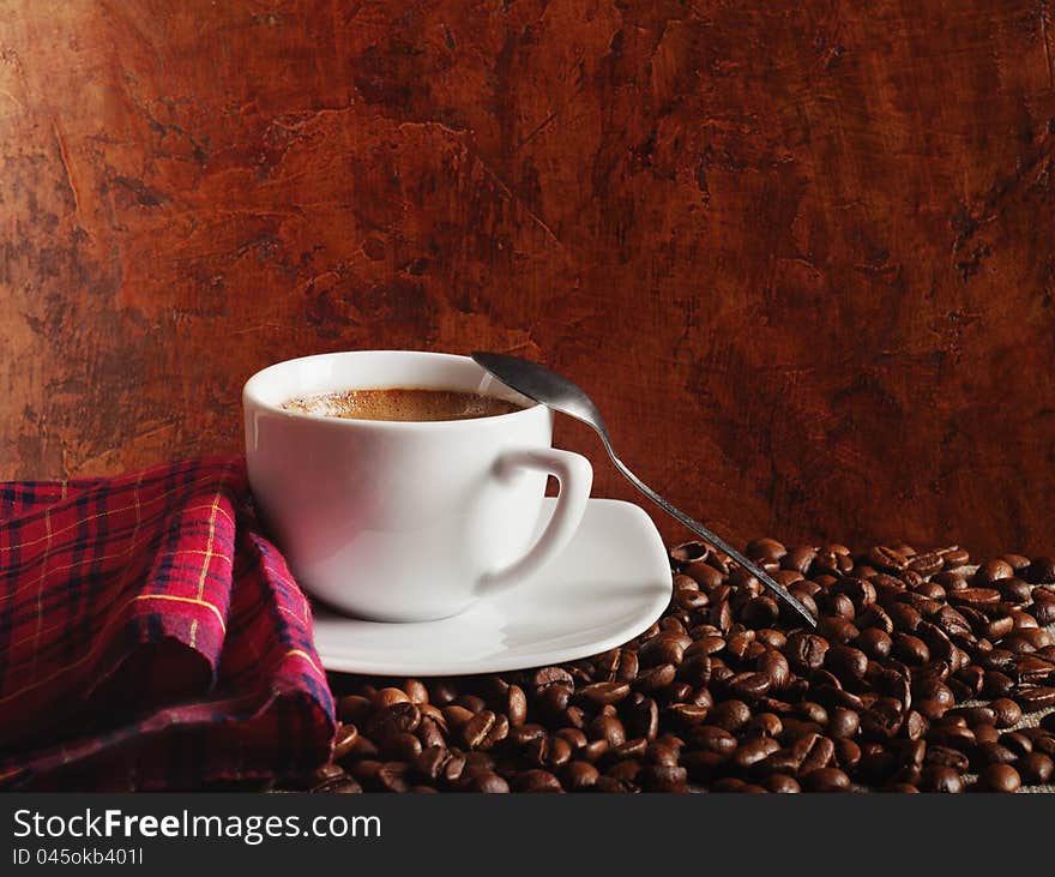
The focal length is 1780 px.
Q1. what length is the rim of cup at (x=389, y=424)
No need to be exact.
A1. 3 inches

Q2. Teleop here, how wide is the white coffee cup at (x=405, y=487) so I can set the jaws? No need to be exact.
A2. 3 inches

Q3. Tell me the distance between the spoon handle at (x=716, y=541) and the white coffee cup at (x=405, y=487). No need to be exact.
A3. 3 inches

